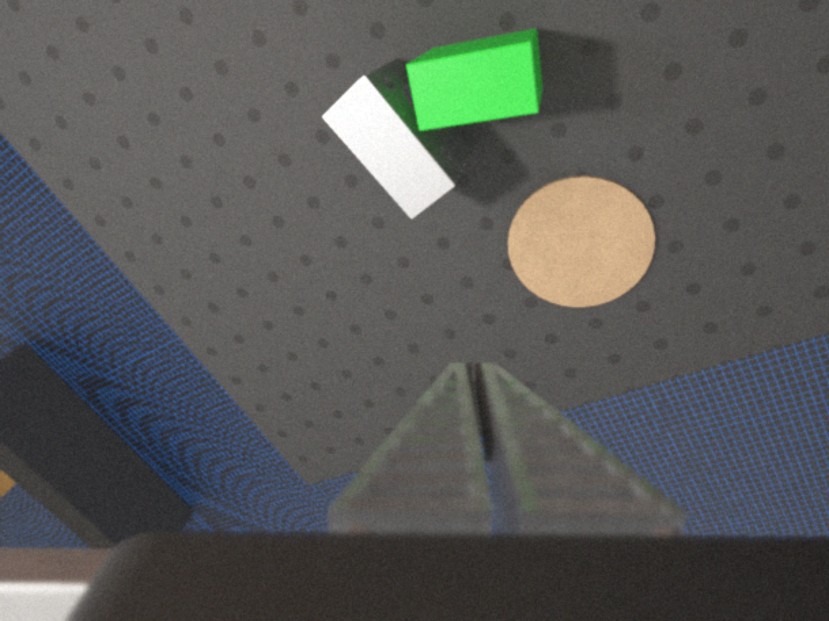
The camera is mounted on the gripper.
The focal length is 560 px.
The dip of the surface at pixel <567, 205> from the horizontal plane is 0 deg.
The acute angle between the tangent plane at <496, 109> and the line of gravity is 90 deg.
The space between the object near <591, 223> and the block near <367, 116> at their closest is 52 mm.
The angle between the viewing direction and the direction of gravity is 35 deg.
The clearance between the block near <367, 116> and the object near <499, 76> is 5 mm.
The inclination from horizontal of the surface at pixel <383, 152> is 0 deg.
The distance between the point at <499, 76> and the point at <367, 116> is 77 mm.
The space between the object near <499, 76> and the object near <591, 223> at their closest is 62 mm.
